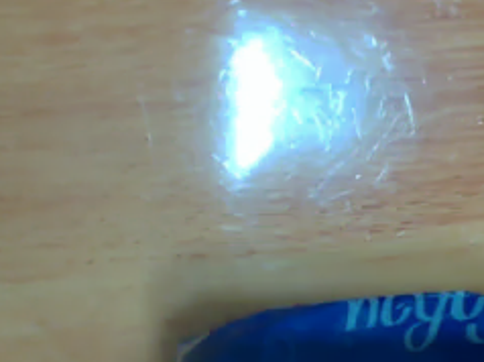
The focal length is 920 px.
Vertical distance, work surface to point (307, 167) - 0.0 inches.
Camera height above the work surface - 10.1 inches.
